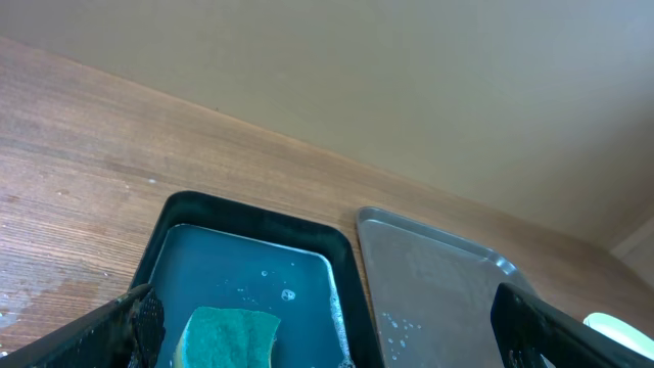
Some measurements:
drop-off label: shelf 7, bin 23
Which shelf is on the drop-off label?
The label says shelf 7.
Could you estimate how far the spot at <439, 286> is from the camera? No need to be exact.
about 17 inches
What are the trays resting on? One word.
table
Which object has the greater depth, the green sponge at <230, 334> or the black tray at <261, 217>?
the black tray
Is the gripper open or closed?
open
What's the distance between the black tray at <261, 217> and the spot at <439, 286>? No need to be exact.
about 10 inches
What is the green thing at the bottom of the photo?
a sponge or cloth
